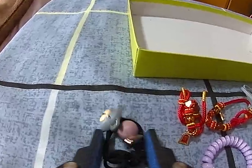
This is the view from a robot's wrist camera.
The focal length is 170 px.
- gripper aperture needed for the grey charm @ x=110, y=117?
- 1.6 centimetres
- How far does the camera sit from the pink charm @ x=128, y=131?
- 11.7 centimetres
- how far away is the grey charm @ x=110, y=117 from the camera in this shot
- 12.1 centimetres
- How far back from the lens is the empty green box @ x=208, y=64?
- 14.8 centimetres
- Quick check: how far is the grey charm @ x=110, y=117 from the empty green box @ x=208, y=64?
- 10.7 centimetres
